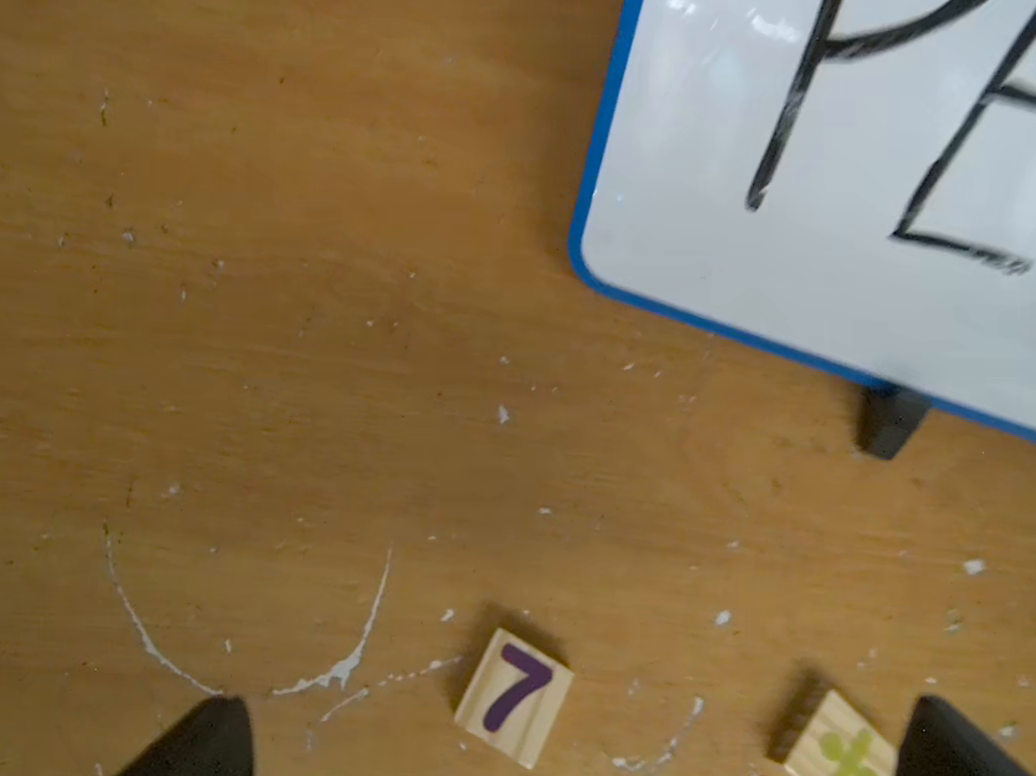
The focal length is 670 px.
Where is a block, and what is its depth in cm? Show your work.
Position in the image: (519, 688)
Edges: (472, 677), (554, 718)
Apparent size = √((554 - 472)² + (718 - 677)²) = 92 px
True size ≈ 2.9 cm
Distance from the camera = focal length · true size / apparent size = 670 · 2.9 / 92 = 21.1 cm
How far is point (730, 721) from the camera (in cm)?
23.2
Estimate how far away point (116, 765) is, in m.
0.210
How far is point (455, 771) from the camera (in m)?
0.219
